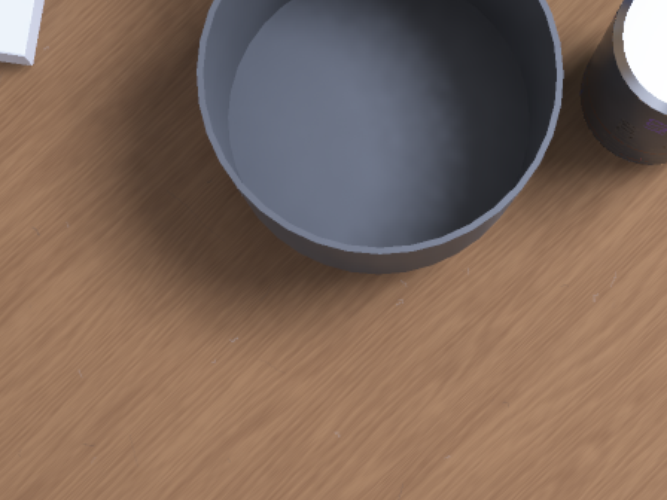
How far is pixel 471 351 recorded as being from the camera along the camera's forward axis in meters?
0.736

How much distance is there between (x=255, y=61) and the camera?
75.6cm

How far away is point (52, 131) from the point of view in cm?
75.7

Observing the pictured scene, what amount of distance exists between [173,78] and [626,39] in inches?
9.72

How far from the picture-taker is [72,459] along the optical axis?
0.733 meters

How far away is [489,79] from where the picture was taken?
2.466 ft

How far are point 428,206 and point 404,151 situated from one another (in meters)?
0.032

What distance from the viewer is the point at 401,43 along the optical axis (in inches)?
29.74

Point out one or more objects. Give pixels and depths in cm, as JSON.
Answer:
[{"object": "pot", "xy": [380, 88], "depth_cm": 75.2}]

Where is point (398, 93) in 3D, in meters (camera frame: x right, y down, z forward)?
(0.034, -0.083, 0.752)

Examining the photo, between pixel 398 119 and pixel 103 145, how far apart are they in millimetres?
156

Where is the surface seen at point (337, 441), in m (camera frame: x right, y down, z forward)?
(0.002, 0.099, 0.731)

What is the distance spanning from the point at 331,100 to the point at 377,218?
67mm

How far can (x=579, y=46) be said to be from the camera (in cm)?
75.7

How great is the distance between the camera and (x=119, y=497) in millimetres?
730
